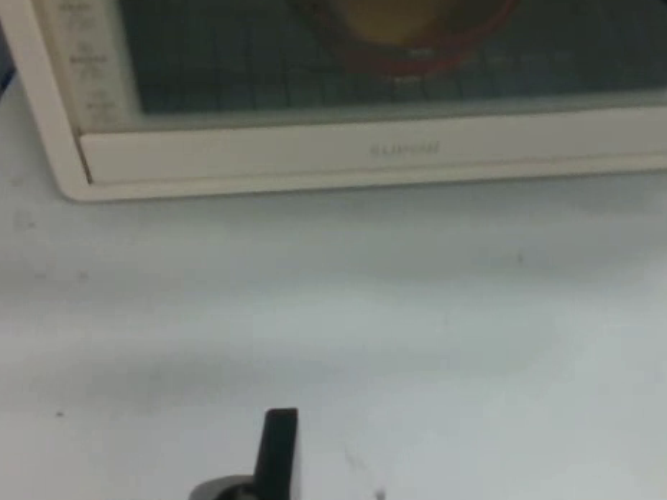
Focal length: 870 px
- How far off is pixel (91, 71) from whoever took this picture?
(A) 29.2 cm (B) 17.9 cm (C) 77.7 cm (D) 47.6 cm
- (D)
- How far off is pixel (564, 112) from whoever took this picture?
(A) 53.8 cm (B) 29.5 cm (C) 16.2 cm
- (A)
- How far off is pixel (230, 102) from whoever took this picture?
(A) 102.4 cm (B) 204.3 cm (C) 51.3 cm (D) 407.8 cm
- (C)
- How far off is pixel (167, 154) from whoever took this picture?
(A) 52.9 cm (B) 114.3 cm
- (A)
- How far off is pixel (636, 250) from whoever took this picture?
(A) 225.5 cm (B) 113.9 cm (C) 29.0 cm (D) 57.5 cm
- (D)
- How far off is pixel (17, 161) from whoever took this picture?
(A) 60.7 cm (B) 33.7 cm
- (A)
